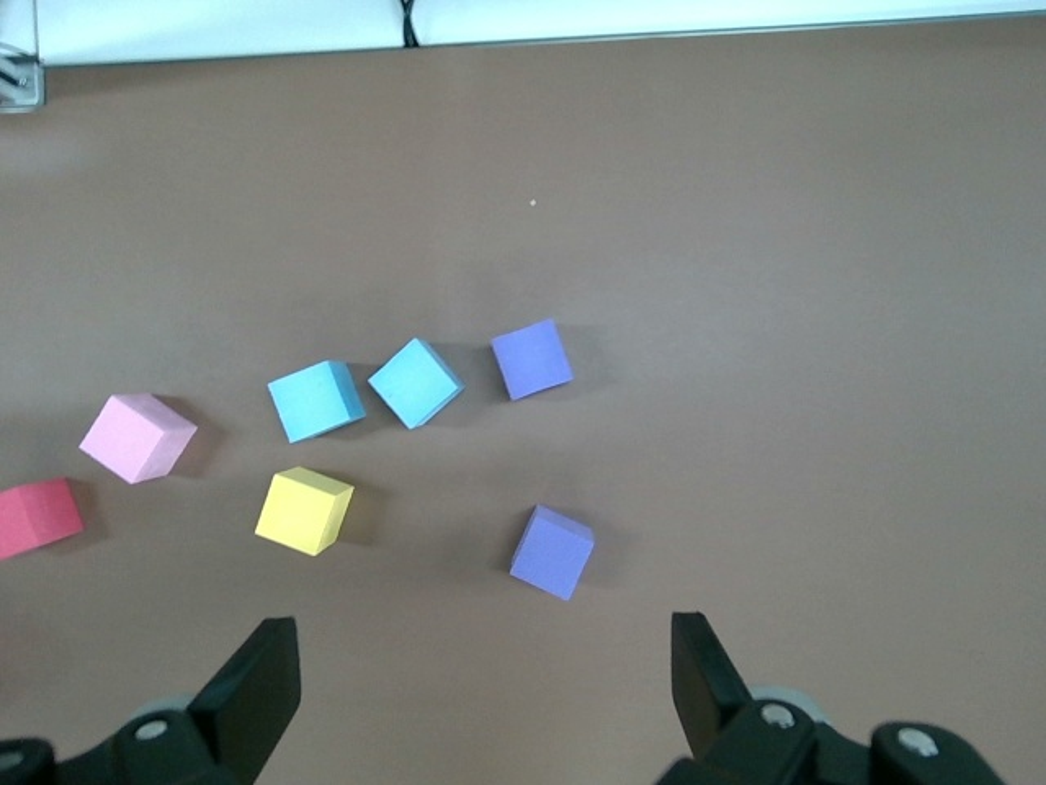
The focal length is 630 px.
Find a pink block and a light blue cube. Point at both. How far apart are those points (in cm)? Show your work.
Pink block: at (136, 437), depth ≈ 59.3 cm
Light blue cube: at (415, 383), depth ≈ 58.5 cm
Offset in the image plane ≈ 27.1 cm
Depth offset = 59.3 − 58.5 = 0.8 cm
Total distance = √(offset in the image plane² + depth offset²) = √(27.1² + 0.8²) = 27.1 cm
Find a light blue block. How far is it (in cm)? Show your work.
Pixel: (317, 399)
Opposite edges: (278, 414), (353, 385)
Apparent size = √((353 − 278)² + (414 − 385)²) = 80 px
Physical size ≈ 7.3 cm
Depth = focal length × physical size / apparent size = 630 × 7.3 / 80 = 57.5 cm
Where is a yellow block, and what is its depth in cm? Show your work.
Pixel: (306, 502)
Opposite edges: (291, 546), (316, 474)
Apparent size = √((316 − 291)² + (546 − 474)²) = 76 px
Physical size ≈ 7.1 cm
Depth = focal length × physical size / apparent size = 630 × 7.1 / 76 = 58.9 cm
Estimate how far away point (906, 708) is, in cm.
62.9
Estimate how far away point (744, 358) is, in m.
0.628
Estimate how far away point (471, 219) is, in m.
0.637
